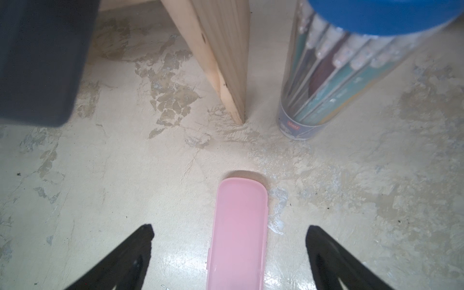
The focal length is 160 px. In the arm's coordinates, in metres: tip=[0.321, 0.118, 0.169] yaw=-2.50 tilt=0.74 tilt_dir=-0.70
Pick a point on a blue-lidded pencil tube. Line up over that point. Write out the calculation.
Blue-lidded pencil tube: at (339, 75)
Spot straight below the gripper: (250, 208)
Gap right in the picture ≈ 0.064 m
Gap up in the picture ≈ 0.083 m
Picture right, in the arm's axes = (cos(yaw), sin(yaw)) = (cos(-2.50), sin(-2.50)) = (-0.801, -0.598)
Picture up, in the arm's axes = (-sin(yaw), cos(yaw)) = (0.598, -0.801)
Move = gap right × picture right + gap up × picture up = 0.064 × (-0.801, -0.598) + 0.083 × (0.598, -0.801) = (-0.002, -0.105) m
Goal = tip + move = (0.321, 0.118) + (-0.002, -0.105) = (0.319, 0.013) m
Distance to move = √((-0.002)² + (-0.105)²) = 0.105 m
Already lined up (within 0.02 m)? 0.105 ≥ 0.02, so no
